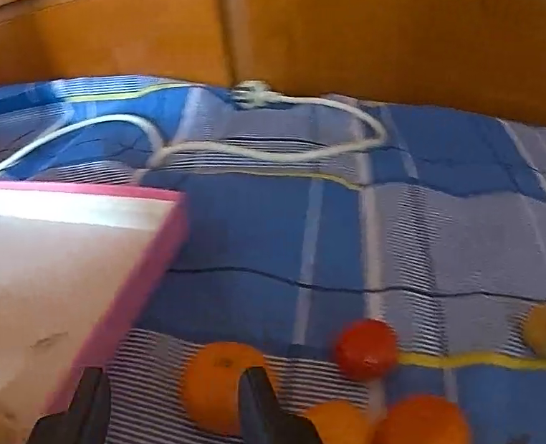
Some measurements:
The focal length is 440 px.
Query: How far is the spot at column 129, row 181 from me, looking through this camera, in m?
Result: Approximately 0.317 metres.
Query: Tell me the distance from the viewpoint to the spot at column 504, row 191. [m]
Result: Maybe 0.326 metres.
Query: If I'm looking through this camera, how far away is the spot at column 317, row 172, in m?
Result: The camera is 0.343 metres from the spot at column 317, row 172.
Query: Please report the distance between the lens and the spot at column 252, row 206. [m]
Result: Looks like 0.306 metres.
